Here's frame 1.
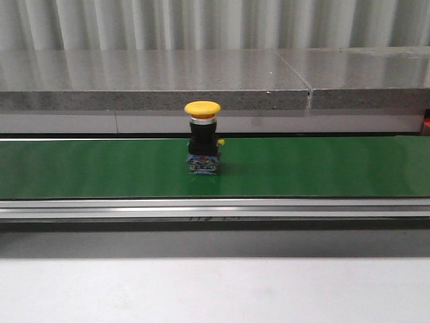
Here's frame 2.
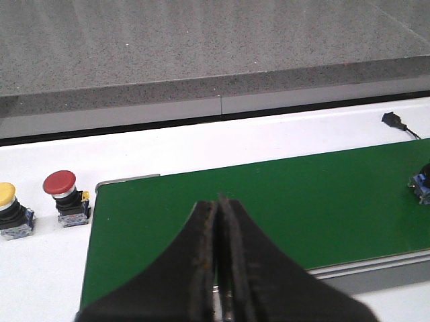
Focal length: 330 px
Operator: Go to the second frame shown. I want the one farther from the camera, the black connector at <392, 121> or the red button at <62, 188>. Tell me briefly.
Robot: The black connector sits farther back.
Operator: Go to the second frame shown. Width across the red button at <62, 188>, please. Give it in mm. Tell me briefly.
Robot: Roughly 37 mm.
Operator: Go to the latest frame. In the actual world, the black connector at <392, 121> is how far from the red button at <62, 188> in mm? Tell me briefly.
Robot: Straight line: 520 mm.
